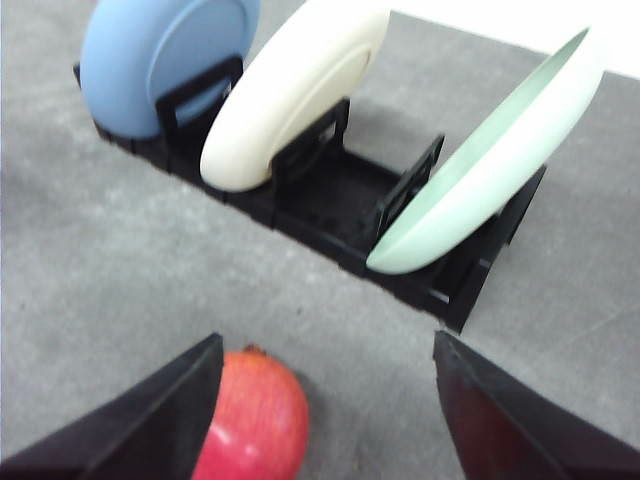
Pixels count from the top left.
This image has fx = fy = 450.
i need the depth for point column 11, row 102 Answer: 50.7 centimeters
please estimate depth for point column 120, row 162 Answer: 44.4 centimeters
Depth to the pomegranate at column 255, row 421, please. Answer: 21.6 centimeters
Judge whether point column 531, row 342 lies more than 49 centimeters away from the camera. Answer: no
What is the distance between the camera and point column 513, row 298? Answer: 35.2 centimeters
How long would a straight line from the pomegranate at column 255, row 421 to point column 531, row 342 be? Answer: 21.3 centimeters
Camera distance of point column 625, row 147? Answer: 48.8 centimeters
Estimate the distance that separates point column 513, row 298 and point column 580, row 337. Answer: 5.2 centimeters
